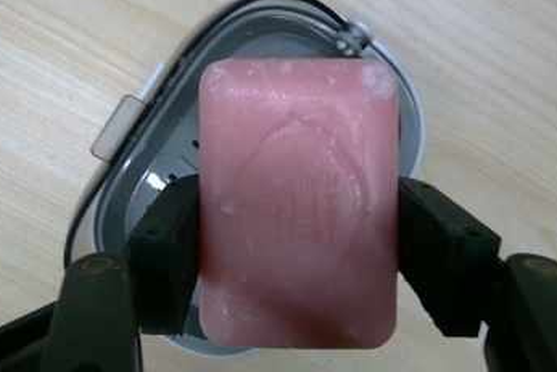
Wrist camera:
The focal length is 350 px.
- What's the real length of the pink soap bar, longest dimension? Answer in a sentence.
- The longest measurement of the pink soap bar is around 2.7 inches.
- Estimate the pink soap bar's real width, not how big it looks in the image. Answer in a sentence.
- The estimated width of the pink soap bar is 1.9 inches.
